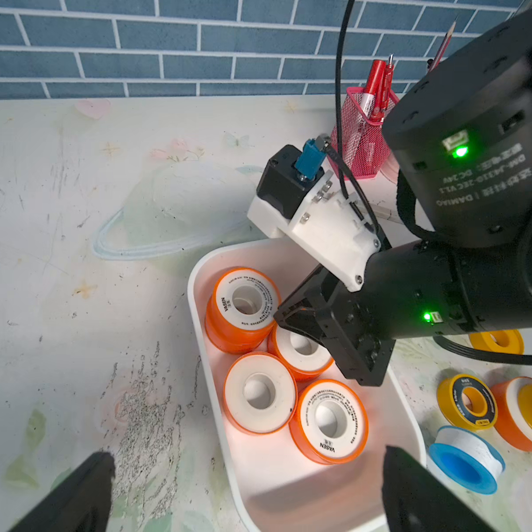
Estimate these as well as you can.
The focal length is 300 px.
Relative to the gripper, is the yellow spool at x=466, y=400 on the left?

No.

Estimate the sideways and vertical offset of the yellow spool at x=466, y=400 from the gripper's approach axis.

Right: 9.7 inches, then down: 6.7 inches.

